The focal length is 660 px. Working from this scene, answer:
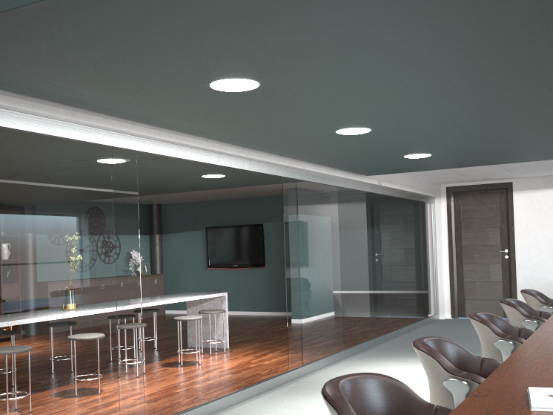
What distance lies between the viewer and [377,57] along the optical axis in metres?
2.92

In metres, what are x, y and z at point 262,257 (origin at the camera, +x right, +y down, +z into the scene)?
(-0.25, 0.93, 12.22)

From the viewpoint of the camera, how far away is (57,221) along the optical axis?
145 inches

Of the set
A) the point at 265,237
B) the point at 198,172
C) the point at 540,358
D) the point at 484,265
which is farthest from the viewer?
the point at 265,237

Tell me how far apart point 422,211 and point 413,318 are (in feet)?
5.54

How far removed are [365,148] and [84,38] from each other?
10.9ft

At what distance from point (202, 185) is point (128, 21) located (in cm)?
575

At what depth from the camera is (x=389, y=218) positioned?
8691mm

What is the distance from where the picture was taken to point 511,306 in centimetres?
488

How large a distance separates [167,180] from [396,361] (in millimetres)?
3214

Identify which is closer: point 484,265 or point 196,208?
point 484,265

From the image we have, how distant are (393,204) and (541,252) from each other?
282 centimetres

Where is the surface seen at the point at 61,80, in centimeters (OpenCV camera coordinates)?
(-101, -59, 313)

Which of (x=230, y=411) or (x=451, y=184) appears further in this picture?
(x=451, y=184)

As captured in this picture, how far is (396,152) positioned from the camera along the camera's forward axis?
19.2 ft

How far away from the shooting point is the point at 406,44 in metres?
2.74

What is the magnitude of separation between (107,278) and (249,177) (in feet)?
11.9

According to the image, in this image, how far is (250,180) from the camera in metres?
7.77

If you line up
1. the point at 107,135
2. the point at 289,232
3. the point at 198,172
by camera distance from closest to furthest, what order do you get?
1. the point at 107,135
2. the point at 289,232
3. the point at 198,172

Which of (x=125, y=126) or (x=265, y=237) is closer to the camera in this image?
(x=125, y=126)

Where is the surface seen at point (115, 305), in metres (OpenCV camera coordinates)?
(-0.99, 0.60, 4.03)

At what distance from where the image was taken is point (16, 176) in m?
3.46

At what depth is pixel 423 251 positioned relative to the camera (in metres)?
10.0
